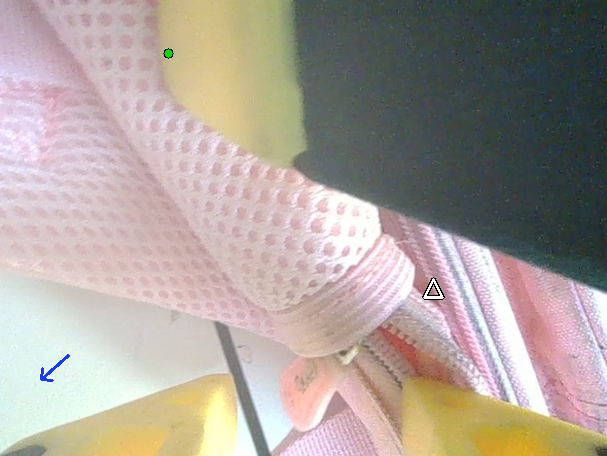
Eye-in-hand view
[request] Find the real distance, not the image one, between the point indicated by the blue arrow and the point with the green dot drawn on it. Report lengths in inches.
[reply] ~2.7in
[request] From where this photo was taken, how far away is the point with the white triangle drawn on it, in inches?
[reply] ~4.0in
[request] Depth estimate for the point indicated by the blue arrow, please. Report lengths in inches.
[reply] ~3.6in
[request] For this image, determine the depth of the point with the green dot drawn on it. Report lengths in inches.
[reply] ~2.8in
